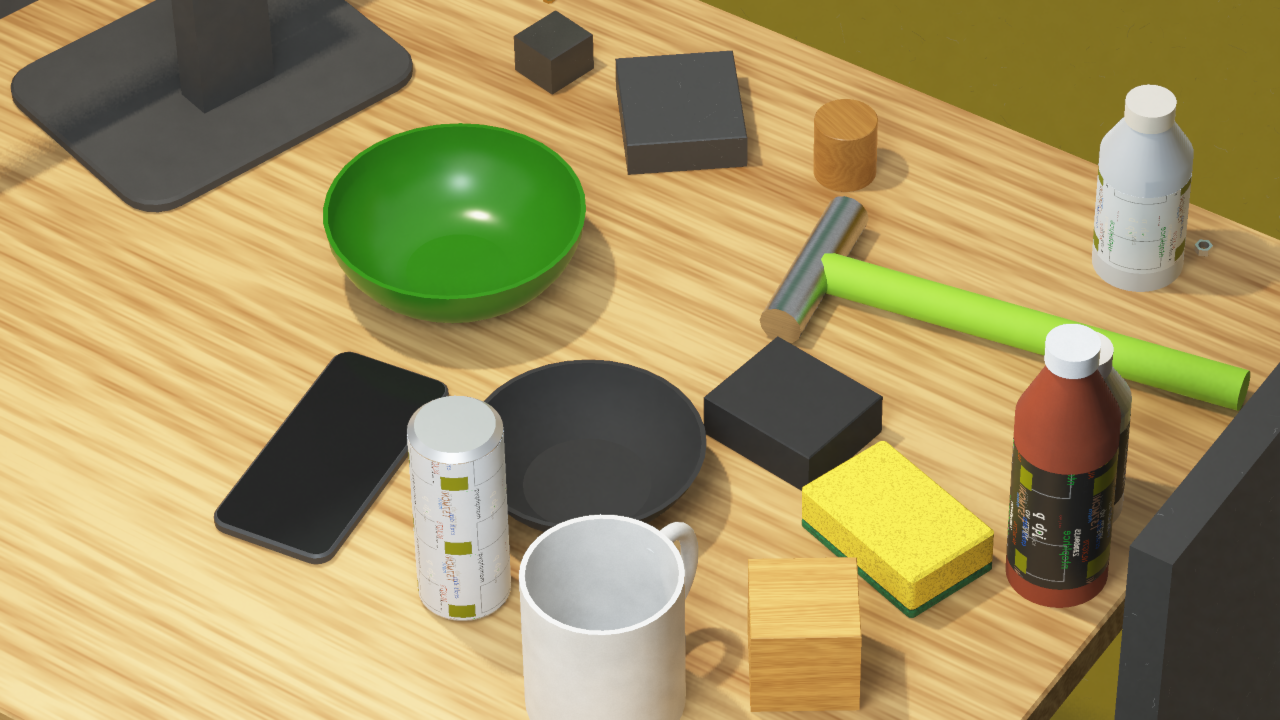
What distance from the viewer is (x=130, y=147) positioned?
2831mm

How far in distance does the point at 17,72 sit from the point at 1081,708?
1.22 metres

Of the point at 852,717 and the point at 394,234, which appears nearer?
the point at 852,717

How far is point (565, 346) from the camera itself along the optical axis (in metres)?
2.71

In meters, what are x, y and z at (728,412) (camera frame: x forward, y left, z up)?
(2.624, -0.052, -0.031)

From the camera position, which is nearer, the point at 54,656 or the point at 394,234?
the point at 54,656

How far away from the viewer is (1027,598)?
255.2 centimetres

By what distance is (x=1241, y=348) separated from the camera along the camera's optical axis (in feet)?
8.86

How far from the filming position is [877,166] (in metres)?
2.82

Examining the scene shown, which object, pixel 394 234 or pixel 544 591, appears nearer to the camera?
pixel 544 591

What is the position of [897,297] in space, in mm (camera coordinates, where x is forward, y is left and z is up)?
(2708, -155, 38)

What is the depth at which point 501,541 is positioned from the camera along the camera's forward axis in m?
2.52

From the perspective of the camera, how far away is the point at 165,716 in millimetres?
2498

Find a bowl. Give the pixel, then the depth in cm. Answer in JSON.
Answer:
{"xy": [596, 442], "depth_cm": 264.4}

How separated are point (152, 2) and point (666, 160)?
0.37 meters

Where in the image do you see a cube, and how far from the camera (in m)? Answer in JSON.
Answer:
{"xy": [804, 634], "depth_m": 2.454}

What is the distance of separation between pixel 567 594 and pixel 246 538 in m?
0.21

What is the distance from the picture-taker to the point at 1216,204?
13.651ft

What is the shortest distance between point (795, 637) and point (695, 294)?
349mm
